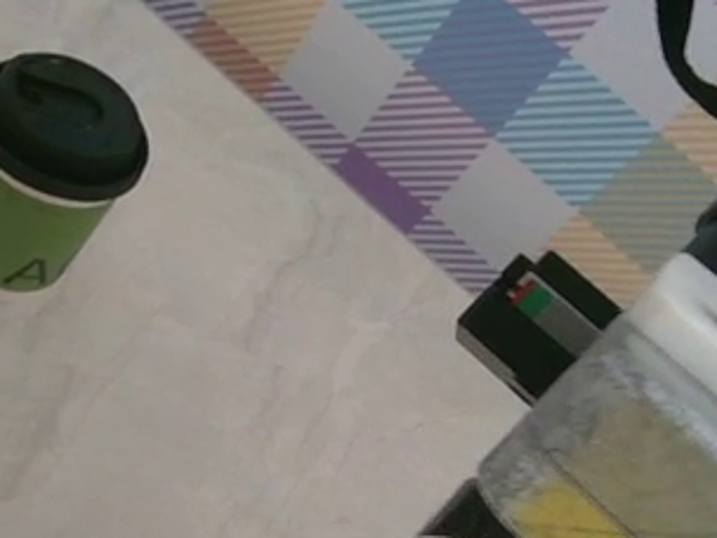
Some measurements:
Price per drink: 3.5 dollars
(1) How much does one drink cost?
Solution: 3.5 dollars
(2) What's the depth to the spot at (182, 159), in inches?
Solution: 25.7
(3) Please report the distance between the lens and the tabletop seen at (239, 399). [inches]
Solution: 21.4
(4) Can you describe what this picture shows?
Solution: A green cup with a black lid sits on a pale marbled surface, with a colorful checked and striped pattern, a small dark boxy object and part of a cloudy translucent object on the right.
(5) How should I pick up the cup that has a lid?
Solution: Gently, around its side, keeping it upright
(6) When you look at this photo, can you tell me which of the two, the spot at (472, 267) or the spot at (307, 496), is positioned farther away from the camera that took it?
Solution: spot at (472, 267)
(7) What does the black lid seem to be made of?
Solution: Plastic
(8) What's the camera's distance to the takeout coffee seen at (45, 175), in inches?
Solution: 16.5
